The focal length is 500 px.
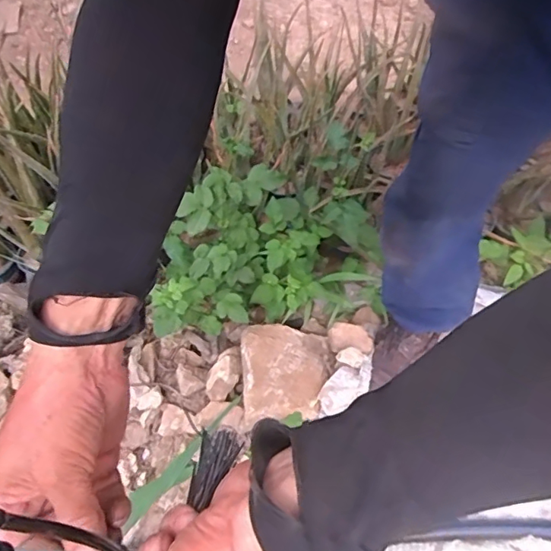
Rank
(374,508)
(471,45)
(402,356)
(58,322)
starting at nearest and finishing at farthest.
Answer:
1. (374,508)
2. (58,322)
3. (471,45)
4. (402,356)

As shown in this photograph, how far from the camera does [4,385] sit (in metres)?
0.897

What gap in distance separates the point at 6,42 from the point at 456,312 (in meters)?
2.144

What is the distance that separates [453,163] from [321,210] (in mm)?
527

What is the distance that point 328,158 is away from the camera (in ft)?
3.224

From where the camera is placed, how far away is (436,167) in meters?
0.557

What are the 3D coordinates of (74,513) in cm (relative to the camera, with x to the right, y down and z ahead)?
(-10.8, 12.5, 28.0)

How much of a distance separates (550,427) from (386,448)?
0.068 m

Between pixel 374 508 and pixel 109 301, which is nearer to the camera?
pixel 374 508

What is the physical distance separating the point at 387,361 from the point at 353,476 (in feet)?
2.277

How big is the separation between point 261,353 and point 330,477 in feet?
2.047

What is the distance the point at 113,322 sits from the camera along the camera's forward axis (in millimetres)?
313

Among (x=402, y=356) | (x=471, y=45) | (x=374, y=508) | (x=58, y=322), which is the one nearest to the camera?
(x=374, y=508)

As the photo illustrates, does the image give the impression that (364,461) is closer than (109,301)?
Yes

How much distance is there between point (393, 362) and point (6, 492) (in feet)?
2.340

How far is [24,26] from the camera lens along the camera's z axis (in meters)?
2.071

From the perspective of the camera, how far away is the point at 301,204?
1.051 m

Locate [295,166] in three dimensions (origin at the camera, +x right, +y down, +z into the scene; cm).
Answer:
(4.5, -25.7, 113.4)

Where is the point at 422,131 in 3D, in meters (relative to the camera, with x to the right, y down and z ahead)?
(0.166, -0.166, 0.552)

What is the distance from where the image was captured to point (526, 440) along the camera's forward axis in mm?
223

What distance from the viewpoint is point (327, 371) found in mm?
937

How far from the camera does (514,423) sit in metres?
0.227

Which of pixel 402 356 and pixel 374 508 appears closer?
pixel 374 508
